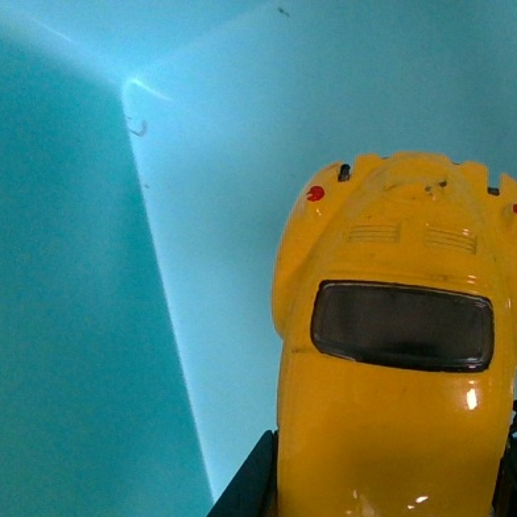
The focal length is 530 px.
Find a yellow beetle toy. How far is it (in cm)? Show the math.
Position in the image: (406, 397)
Endpoints: (280, 367), (512, 409)
Size in the image = √((512 - 280)² + (409 - 367)²) = 236 px
Physical size ≈ 3.6 cm
Depth = focal length × physical size / size in the image = 530 × 3.6 / 236 = 8.1 cm
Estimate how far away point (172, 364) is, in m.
0.201
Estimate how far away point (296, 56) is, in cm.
18.3
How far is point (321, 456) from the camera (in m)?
0.078
